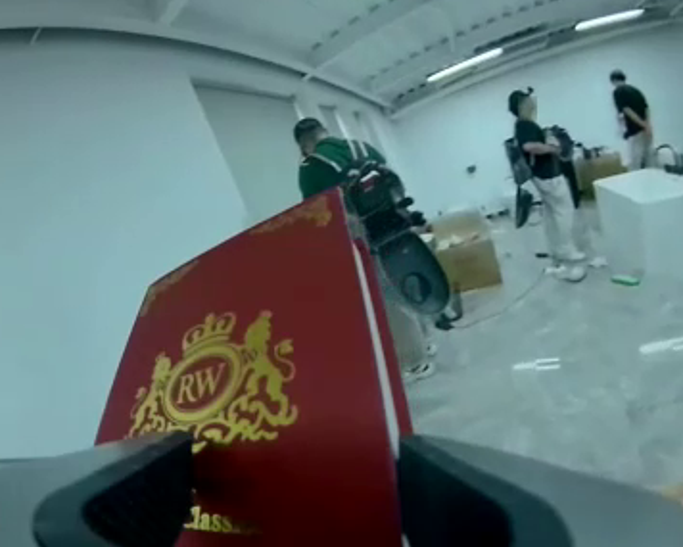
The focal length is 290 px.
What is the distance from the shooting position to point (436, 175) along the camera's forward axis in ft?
16.59

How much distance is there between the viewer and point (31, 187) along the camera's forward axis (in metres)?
0.77

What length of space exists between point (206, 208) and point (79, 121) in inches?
32.15

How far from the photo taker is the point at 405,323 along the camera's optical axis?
174.0 centimetres

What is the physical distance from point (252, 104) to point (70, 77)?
162.4 cm

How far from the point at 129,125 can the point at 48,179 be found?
544 mm

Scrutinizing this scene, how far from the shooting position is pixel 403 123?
492.7cm

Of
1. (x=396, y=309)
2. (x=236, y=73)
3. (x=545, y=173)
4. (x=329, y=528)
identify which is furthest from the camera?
(x=545, y=173)

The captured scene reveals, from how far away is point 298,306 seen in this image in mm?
104

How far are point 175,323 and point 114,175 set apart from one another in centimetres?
149.6

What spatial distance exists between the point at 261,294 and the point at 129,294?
1.33m

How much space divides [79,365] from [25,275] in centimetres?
42.2

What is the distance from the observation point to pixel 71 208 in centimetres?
91.8

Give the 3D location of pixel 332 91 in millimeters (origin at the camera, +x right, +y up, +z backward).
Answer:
(-54, 2395, -3508)

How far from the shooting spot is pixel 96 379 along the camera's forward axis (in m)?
0.87

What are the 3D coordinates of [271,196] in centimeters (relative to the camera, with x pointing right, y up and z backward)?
(-56.4, 63.9, -230.1)

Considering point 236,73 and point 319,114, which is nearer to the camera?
point 236,73

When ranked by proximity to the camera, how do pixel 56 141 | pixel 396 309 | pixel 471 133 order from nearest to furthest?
pixel 56 141 < pixel 396 309 < pixel 471 133

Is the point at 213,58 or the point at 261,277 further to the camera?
the point at 213,58

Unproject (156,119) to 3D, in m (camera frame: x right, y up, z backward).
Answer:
(-1.025, 0.907, -1.354)

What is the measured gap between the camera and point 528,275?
256.2 cm

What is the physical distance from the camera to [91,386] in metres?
0.84
